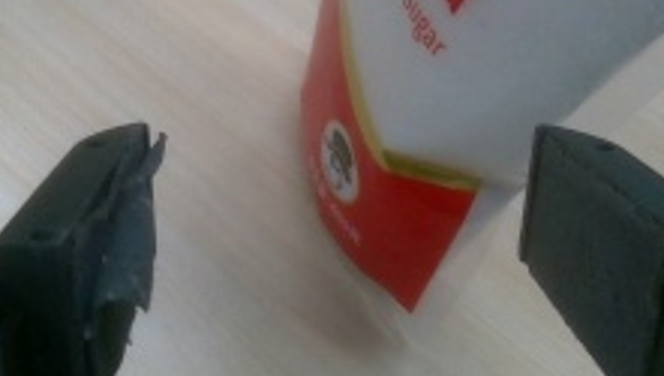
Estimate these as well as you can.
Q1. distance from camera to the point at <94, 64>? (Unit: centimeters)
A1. 21.7 centimeters

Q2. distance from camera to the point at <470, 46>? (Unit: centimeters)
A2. 12.5 centimeters

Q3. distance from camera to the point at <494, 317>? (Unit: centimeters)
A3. 21.6 centimeters

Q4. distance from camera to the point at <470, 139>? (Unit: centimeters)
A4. 13.7 centimeters

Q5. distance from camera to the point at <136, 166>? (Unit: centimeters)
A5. 8.8 centimeters

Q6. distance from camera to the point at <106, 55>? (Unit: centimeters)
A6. 22.2 centimeters

